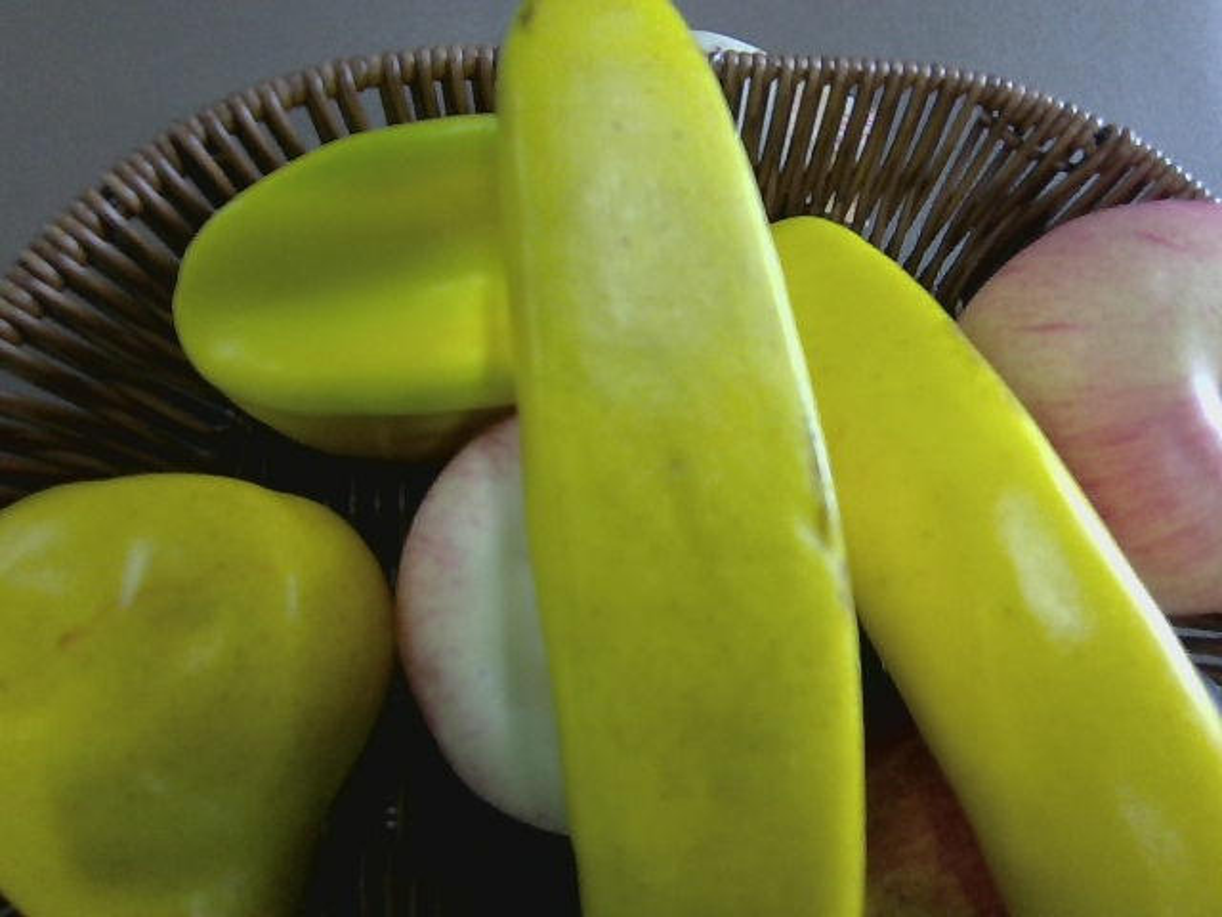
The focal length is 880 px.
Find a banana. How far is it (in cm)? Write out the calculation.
Pixel: (684, 524)
Opposite edges: (523, 482), (820, 439)
Span in the image = sqrt((820 - 523)**2 + (482 - 439)**2) = 300 px
Physical span ~ 3.7 cm
Depth = focal length * physical span / span in the image = 880 * 3.7 / 300 = 10.9 cm
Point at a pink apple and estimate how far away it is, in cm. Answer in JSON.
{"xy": [1096, 323], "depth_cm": 15.5}
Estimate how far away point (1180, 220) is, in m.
0.159
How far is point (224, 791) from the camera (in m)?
0.124
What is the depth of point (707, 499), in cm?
10.3
